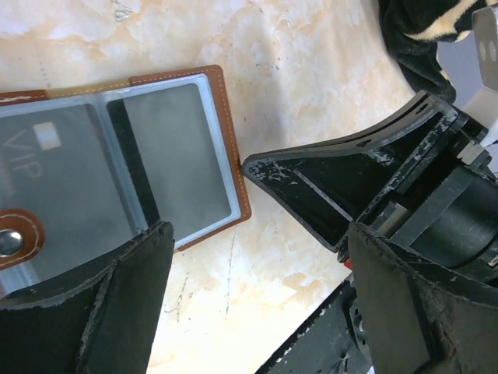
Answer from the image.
Which way, right or left, should the robot turn its wrist to bring the card holder at pixel x=109, y=157 to the middle of the picture? -> Left
Turning the picture 90 degrees anticlockwise into portrait, which half would hold the card holder at pixel x=109, y=157, the bottom or top? -> Bottom
